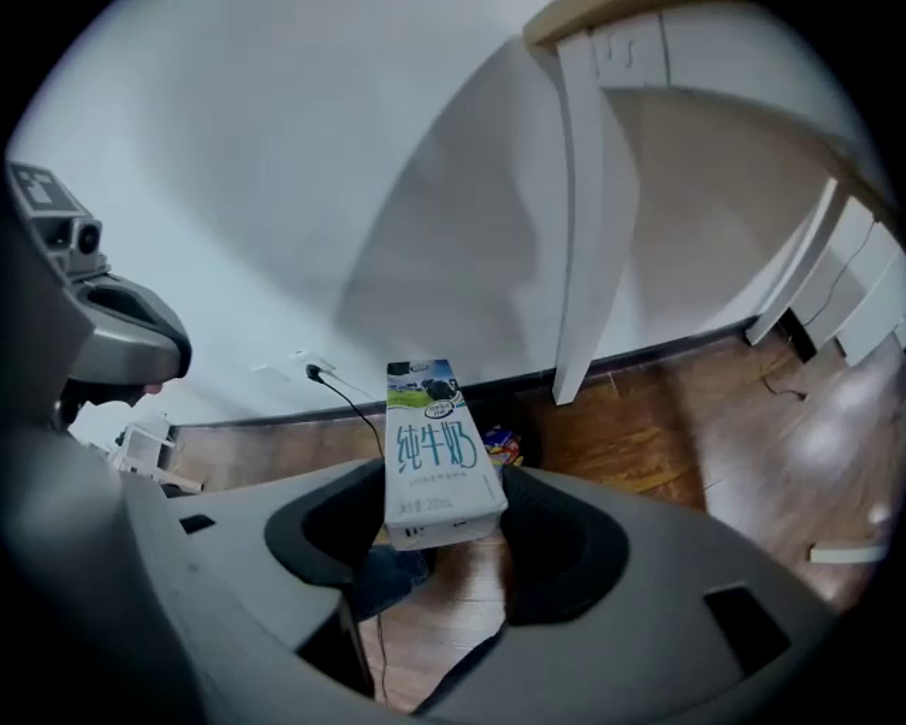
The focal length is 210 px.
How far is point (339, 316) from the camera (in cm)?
37.1
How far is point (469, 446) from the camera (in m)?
0.100
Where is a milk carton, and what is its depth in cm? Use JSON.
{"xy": [445, 494], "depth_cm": 8.1}
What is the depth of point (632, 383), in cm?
56.4
